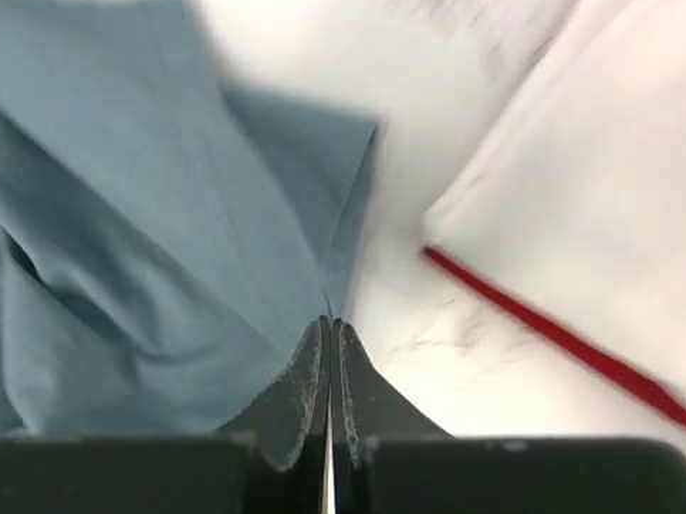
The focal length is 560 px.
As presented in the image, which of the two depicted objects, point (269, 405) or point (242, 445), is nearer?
point (242, 445)

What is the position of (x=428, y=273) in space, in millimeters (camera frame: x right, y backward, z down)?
(41, -267, 8)

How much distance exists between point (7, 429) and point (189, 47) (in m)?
0.197

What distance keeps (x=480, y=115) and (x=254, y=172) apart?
107 millimetres

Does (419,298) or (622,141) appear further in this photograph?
(419,298)

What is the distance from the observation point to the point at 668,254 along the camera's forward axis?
207 mm

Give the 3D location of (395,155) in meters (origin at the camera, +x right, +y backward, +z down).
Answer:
(0.024, -0.258, -0.047)

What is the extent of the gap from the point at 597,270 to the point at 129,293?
7.61 inches

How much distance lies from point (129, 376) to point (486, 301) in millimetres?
168

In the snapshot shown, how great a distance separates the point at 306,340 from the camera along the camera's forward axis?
13.0 centimetres

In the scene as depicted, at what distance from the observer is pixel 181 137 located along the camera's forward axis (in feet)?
0.776

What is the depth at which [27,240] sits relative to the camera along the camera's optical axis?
0.746ft

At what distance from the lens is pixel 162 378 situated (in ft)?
0.806

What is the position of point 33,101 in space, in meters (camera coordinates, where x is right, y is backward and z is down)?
(-0.133, -0.235, -0.067)

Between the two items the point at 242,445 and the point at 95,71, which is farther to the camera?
the point at 95,71

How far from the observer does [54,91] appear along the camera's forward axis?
234 millimetres

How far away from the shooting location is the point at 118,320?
237mm

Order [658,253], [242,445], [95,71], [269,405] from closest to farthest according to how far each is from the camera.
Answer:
1. [242,445]
2. [269,405]
3. [658,253]
4. [95,71]

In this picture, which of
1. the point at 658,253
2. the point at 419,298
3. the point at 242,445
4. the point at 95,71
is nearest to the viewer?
the point at 242,445

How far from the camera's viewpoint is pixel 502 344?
27.3cm

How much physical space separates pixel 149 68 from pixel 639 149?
0.203 meters

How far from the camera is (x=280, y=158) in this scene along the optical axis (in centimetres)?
25.2

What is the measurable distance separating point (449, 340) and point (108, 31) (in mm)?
211
